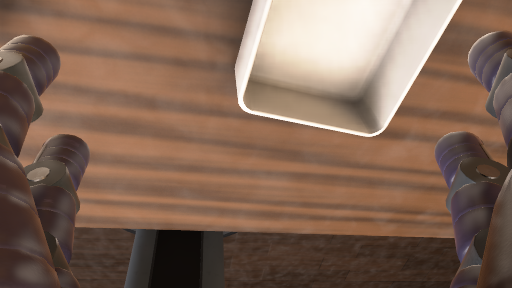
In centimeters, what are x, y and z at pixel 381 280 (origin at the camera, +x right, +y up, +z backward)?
(67.3, -73.2, -194.1)

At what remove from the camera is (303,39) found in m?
0.310

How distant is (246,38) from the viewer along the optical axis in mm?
284

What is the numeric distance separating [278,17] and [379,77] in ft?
0.346

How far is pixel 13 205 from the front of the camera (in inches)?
2.45

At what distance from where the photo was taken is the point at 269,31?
0.303m

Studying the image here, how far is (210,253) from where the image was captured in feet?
3.036

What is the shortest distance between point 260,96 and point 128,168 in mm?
171

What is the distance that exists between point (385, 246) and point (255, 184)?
61.18 inches

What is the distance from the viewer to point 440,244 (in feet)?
5.881

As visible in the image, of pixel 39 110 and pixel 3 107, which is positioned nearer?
pixel 3 107

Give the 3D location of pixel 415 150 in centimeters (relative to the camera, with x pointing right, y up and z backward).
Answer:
(17.8, -0.7, -40.5)

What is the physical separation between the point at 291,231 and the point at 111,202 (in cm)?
22.3

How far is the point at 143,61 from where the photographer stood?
31.3 centimetres

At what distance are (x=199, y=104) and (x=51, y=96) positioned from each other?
0.430ft

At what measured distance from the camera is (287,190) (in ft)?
1.390

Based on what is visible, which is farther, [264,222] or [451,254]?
[451,254]

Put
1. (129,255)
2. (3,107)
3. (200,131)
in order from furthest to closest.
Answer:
(129,255), (200,131), (3,107)

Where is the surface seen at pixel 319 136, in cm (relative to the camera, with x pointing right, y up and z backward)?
(6.7, 0.8, -38.0)

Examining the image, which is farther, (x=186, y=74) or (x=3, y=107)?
(x=186, y=74)

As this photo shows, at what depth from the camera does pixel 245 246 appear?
165.8 centimetres

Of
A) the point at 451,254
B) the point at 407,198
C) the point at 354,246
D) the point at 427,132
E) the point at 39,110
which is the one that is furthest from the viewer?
the point at 451,254

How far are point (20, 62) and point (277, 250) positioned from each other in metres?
1.680
